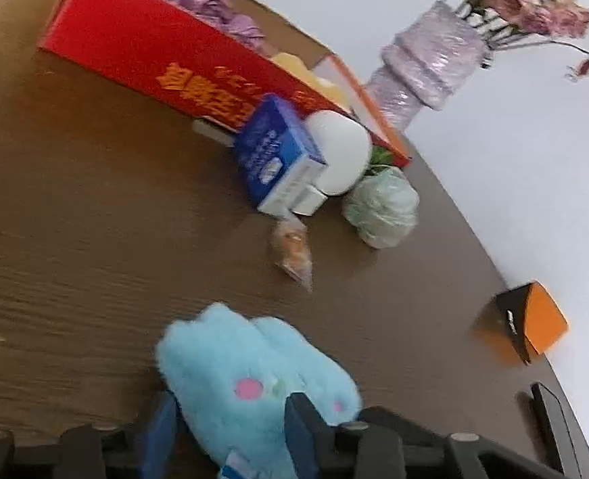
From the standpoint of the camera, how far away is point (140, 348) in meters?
0.19

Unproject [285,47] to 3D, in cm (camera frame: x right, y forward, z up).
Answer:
(-0.7, 57.7, 23.1)

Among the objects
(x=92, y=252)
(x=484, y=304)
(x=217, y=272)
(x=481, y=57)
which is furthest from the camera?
(x=481, y=57)

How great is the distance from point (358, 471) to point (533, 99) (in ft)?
3.10

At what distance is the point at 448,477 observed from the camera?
8.6 centimetres

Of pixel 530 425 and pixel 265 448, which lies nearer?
pixel 265 448

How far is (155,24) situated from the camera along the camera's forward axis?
0.30 meters

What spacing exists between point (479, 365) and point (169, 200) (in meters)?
0.34

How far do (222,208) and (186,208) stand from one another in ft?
0.11

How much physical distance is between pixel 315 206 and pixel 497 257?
56.7cm

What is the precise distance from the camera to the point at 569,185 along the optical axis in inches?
30.18

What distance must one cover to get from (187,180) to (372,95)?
58.0 cm

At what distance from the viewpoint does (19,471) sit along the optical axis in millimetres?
79

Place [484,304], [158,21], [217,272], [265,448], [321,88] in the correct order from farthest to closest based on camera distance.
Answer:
[484,304]
[321,88]
[158,21]
[217,272]
[265,448]

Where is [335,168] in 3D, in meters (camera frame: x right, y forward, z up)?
(0.031, 0.374, 0.053)

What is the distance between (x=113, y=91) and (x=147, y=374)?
0.21m

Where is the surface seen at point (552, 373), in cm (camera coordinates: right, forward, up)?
(39.7, 67.6, -19.2)

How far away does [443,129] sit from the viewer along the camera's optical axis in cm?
99.5

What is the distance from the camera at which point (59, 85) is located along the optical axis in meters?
0.28

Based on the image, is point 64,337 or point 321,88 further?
point 321,88

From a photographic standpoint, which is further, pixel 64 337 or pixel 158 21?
pixel 158 21

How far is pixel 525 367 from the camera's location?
574 mm

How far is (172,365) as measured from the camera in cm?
16.6
